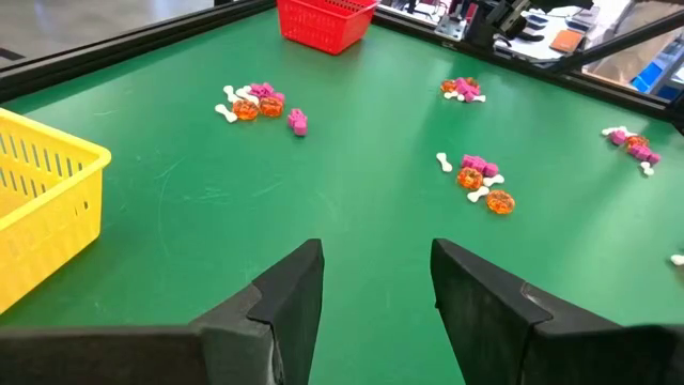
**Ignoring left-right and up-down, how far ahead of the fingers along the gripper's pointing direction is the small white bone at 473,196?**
approximately 19.7 cm

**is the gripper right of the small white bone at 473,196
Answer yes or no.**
no

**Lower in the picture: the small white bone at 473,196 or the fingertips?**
the fingertips

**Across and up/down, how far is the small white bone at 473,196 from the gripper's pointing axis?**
right: 10.5 cm, down: 5.2 cm

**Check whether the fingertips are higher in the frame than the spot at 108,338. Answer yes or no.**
yes

